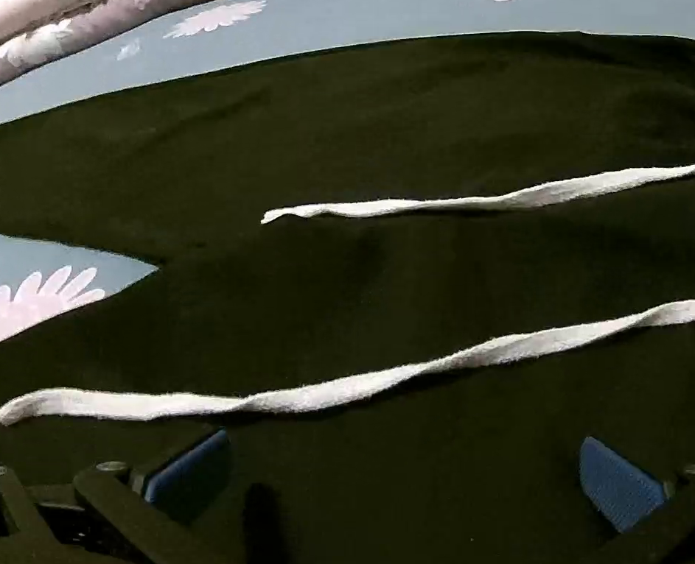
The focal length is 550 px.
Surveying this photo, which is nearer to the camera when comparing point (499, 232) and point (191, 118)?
point (499, 232)

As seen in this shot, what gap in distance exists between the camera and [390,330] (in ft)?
0.609

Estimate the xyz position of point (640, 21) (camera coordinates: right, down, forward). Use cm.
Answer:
(25.5, -24.0, 40.1)

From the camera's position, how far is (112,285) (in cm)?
26.6

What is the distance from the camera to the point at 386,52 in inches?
15.38

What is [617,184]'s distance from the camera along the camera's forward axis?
190 mm

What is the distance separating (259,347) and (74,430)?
0.269ft

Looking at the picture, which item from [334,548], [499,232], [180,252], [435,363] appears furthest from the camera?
[180,252]

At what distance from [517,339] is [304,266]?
0.275 feet

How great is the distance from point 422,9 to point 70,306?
1.448 feet

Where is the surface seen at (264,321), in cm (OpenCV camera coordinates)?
(-3.1, 1.4, 19.9)

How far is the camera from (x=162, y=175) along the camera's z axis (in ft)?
1.098

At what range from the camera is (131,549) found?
0.228ft

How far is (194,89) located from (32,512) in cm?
43.3

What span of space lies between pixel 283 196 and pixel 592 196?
0.490ft

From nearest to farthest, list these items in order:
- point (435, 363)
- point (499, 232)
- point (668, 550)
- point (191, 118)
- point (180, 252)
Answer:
point (668, 550) < point (435, 363) < point (499, 232) < point (180, 252) < point (191, 118)

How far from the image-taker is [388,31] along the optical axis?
1.535 ft

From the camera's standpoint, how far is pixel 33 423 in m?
0.195

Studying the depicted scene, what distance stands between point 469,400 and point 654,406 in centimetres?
5.7

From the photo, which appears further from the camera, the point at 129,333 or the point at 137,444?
the point at 129,333

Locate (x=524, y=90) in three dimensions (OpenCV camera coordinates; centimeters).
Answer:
(10.1, -11.4, 29.5)

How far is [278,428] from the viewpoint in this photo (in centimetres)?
17.1
